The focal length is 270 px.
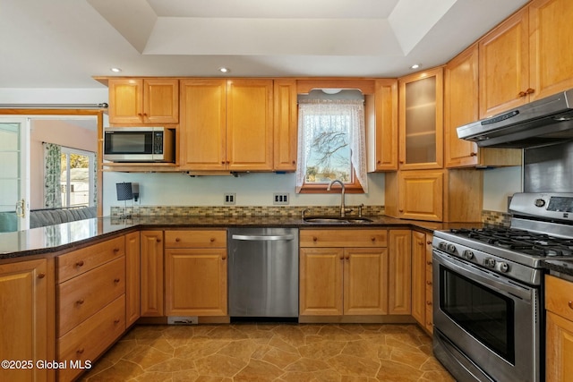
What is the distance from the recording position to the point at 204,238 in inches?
93.4

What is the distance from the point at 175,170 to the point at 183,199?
1.38 feet

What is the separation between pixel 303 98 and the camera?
2973 millimetres

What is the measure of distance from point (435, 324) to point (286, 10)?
2588 millimetres

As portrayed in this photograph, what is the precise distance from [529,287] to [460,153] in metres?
1.25

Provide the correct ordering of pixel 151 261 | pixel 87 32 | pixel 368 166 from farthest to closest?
pixel 368 166, pixel 151 261, pixel 87 32

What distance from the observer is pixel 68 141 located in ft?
17.9

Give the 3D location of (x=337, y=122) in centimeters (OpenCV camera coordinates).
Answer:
(57, -77, 302)

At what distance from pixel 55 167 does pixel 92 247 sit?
464cm

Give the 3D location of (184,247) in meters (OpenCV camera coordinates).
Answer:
(-0.89, 0.49, 2.37)

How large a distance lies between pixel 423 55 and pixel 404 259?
1726 mm

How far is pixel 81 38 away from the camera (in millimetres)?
2006

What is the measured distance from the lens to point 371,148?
2.79 metres

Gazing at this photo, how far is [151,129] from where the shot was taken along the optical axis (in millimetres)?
2494

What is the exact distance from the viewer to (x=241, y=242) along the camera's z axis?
7.78 ft

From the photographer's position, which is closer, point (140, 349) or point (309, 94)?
point (140, 349)

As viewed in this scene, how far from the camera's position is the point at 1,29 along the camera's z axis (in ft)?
6.30

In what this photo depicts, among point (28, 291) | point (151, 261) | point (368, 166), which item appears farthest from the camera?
point (368, 166)

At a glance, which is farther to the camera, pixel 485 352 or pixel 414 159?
pixel 414 159

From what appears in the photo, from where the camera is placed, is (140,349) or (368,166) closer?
(140,349)

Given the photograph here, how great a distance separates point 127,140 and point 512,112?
9.51 ft

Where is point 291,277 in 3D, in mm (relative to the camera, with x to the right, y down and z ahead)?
(43, 763, 2379)

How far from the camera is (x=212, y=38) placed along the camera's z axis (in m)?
2.19
